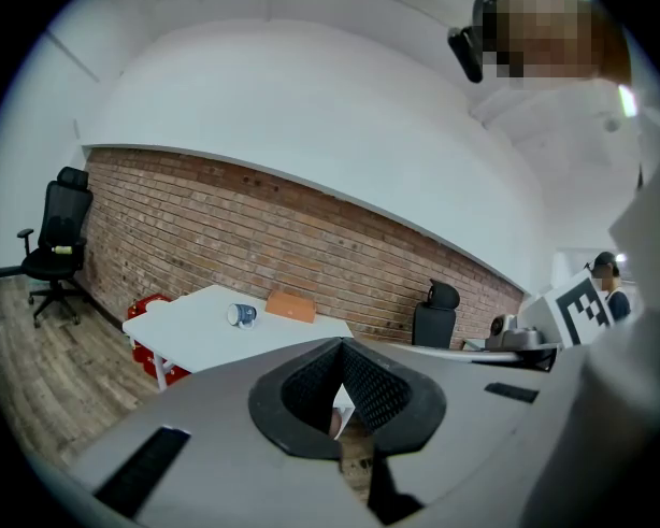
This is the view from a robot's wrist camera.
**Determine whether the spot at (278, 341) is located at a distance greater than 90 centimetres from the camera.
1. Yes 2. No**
2

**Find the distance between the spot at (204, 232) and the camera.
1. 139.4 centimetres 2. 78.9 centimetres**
2

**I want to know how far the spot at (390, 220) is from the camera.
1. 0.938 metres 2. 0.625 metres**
1

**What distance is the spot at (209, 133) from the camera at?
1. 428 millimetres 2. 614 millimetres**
2

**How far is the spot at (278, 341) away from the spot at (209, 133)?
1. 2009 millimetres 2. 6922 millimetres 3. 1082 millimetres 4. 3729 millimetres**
3

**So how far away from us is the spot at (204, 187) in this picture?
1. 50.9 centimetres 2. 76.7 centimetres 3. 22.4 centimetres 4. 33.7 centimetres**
2

